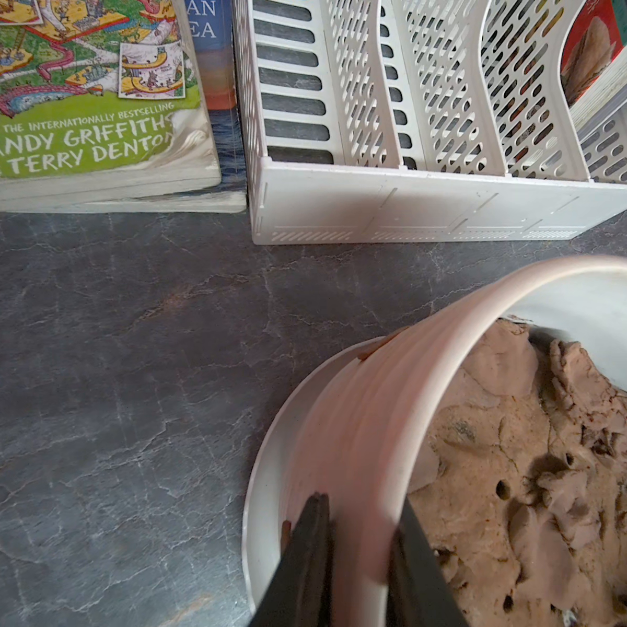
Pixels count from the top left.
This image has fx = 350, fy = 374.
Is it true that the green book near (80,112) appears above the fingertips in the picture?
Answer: Yes.
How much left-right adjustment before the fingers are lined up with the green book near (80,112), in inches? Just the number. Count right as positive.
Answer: -6
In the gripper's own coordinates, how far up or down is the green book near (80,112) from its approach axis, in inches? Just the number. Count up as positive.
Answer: 4
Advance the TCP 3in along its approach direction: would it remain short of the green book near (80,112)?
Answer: Yes.
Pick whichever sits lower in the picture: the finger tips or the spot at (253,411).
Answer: The finger tips.
